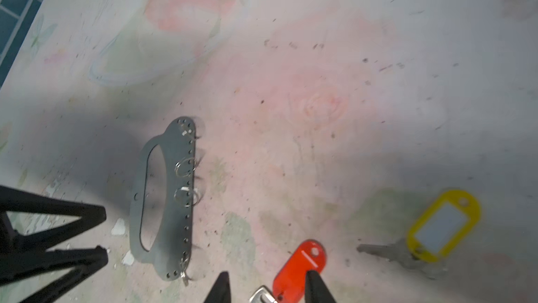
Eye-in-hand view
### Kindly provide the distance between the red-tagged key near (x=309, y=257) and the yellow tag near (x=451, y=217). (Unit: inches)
Estimated: 3.7 inches.

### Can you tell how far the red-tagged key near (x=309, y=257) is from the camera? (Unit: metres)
Approximately 0.172 metres.

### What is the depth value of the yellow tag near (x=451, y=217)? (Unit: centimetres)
The yellow tag near (x=451, y=217) sits about 14.7 centimetres away.

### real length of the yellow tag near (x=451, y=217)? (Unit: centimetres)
4.9 centimetres end to end.

